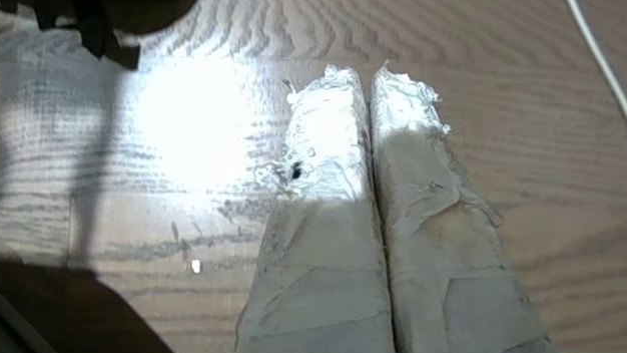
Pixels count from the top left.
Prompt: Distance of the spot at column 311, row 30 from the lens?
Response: About 0.621 m

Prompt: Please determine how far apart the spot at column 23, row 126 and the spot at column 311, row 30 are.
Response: About 0.291 m

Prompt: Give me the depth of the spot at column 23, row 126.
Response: About 0.615 m

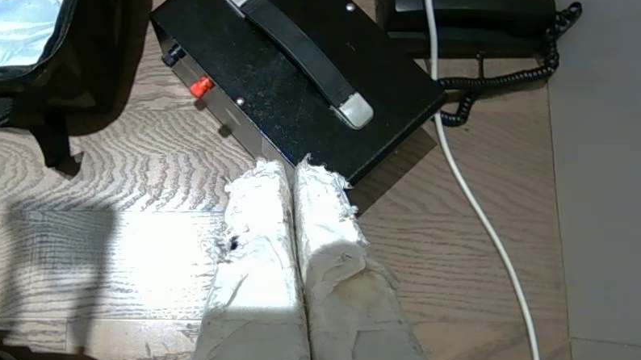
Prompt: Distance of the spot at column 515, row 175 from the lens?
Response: About 0.699 m

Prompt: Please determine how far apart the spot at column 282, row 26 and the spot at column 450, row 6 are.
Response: About 0.225 m

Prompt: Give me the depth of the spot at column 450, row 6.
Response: About 0.651 m

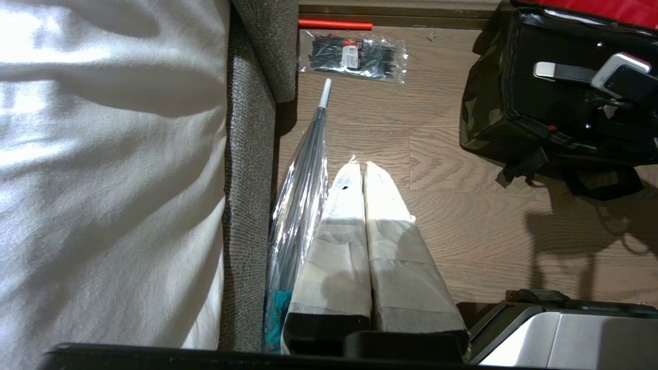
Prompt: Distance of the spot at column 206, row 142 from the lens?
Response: About 0.287 m

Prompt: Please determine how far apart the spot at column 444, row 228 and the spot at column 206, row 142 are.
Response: About 0.515 m

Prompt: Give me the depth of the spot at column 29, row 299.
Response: About 0.134 m

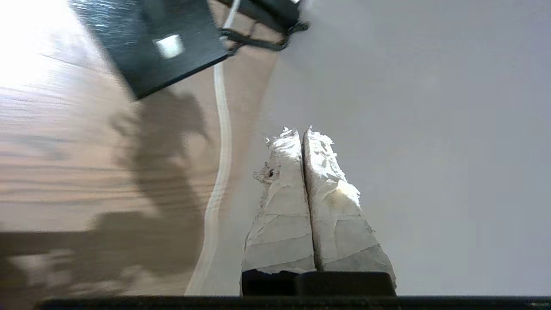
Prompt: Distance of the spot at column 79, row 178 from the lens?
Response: About 0.527 m

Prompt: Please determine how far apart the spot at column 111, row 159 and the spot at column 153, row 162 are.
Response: About 0.080 m

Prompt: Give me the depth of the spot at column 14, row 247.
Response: About 0.500 m

